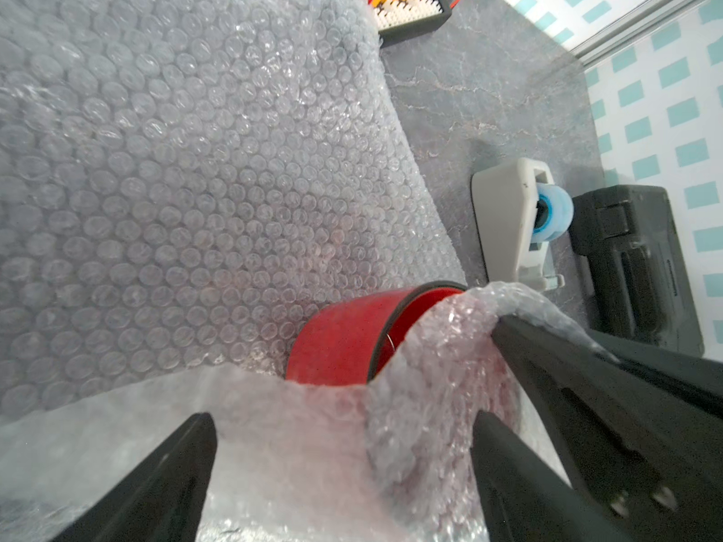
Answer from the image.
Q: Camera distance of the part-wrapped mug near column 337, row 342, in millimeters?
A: About 137 millimeters.
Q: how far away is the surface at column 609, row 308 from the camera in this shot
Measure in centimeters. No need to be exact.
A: Roughly 39 centimeters.
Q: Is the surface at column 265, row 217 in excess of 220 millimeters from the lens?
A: Nope
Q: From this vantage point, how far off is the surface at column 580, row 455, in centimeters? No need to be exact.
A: Around 12 centimeters.
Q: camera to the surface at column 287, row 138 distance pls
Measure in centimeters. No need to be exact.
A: 18 centimeters, roughly.
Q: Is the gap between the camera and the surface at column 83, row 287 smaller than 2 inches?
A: Nope
